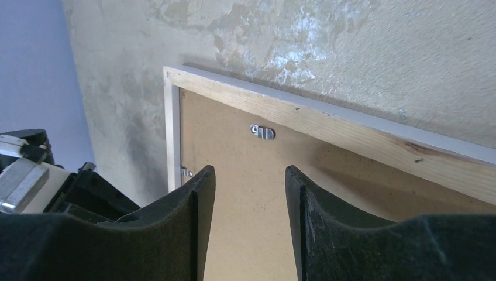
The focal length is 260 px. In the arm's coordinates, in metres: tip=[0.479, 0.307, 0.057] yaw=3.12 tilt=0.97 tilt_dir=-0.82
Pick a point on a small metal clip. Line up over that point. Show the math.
Small metal clip: at (262, 132)
Spot straight below the gripper: (285, 158)
Error right in the image ≈ -0.017 m
Error up in the image ≈ 0.017 m
Image right, in the arm's axes = (cos(yaw), sin(yaw)) = (cos(3.12), sin(3.12)) = (-1.000, 0.022)
Image up, in the arm's axes = (-sin(yaw), cos(yaw)) = (-0.022, -1.000)
Move = error right × image right + error up × image up = -0.017 × (-1.000, 0.022) + 0.017 × (-0.022, -1.000) = (0.017, -0.017) m
New position = tip + move = (0.479, 0.307) + (0.017, -0.017) = (0.496, 0.290) m
Length of the move = √(0.017² + (-0.017)²) = 0.024 m
Lined up already (within 0.02 m)? 0.024 ≥ 0.02, so no
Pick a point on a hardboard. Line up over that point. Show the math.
Hardboard: at (250, 248)
Spot straight below the gripper: (285, 158)
Error right in the image ≈ -0.040 m
Error up in the image ≈ -0.096 m
Image right, in the arm's axes = (cos(yaw), sin(yaw)) = (cos(3.12), sin(3.12)) = (-1.000, 0.022)
Image up, in the arm's axes = (-sin(yaw), cos(yaw)) = (-0.022, -1.000)
Move = error right × image right + error up × image up = -0.040 × (-1.000, 0.022) + (-0.096) × (-0.022, -1.000) = (0.042, 0.095) m
New position = tip + move = (0.479, 0.307) + (0.042, 0.095) = (0.521, 0.402) m
Length of the move = √(0.042² + 0.095²) = 0.104 m
Lined up already (within 0.02 m)? 0.104 ≥ 0.02, so no
